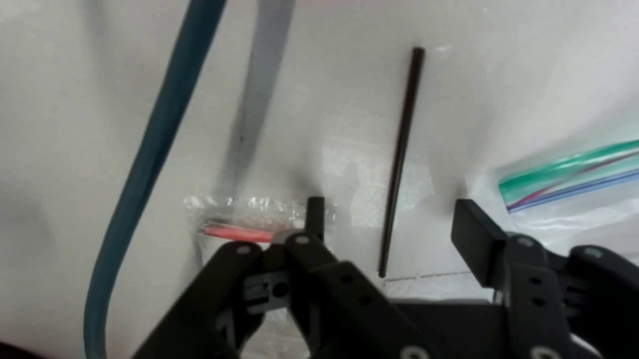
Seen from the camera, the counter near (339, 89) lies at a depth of 5.2 in.
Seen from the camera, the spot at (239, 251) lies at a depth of 4.4 in.
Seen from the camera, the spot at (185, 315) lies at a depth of 3.4 in.
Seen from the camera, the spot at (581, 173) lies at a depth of 6.0 in.
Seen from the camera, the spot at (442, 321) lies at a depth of 3.5 in.
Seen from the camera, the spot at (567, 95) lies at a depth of 5.3 in.
